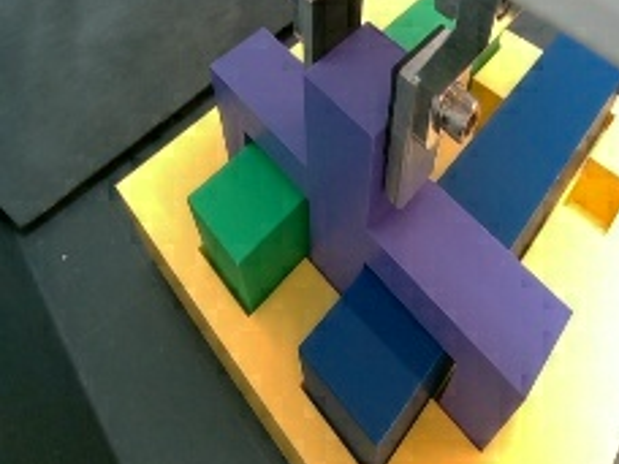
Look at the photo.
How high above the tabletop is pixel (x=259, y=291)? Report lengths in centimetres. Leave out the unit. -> 6.0
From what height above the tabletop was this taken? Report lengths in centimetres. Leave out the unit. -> 21.2
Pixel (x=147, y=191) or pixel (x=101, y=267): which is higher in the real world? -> pixel (x=147, y=191)
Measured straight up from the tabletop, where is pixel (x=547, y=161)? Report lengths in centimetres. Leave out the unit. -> 8.0
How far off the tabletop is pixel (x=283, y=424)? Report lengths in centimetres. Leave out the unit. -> 5.2
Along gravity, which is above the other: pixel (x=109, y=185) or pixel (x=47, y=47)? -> pixel (x=47, y=47)
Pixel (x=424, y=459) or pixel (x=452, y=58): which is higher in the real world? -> pixel (x=452, y=58)
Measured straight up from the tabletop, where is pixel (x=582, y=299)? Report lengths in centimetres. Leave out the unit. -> 5.2
